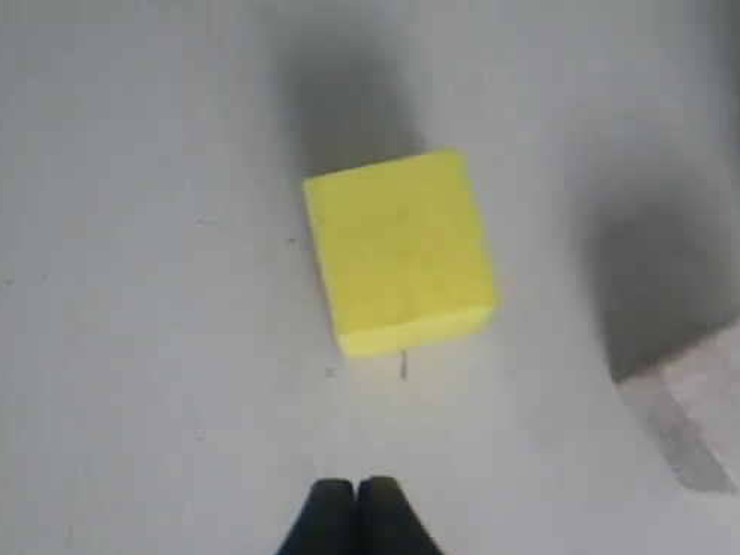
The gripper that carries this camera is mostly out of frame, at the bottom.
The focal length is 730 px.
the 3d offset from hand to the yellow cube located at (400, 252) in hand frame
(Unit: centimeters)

2.0 centimeters to the right / 0.7 centimeters up / 15.9 centimeters forward

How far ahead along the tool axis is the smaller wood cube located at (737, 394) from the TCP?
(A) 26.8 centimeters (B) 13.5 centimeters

B

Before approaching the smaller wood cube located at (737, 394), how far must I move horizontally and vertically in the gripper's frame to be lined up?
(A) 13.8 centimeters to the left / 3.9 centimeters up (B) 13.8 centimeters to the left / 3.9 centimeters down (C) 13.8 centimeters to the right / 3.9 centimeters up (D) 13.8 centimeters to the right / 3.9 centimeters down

D

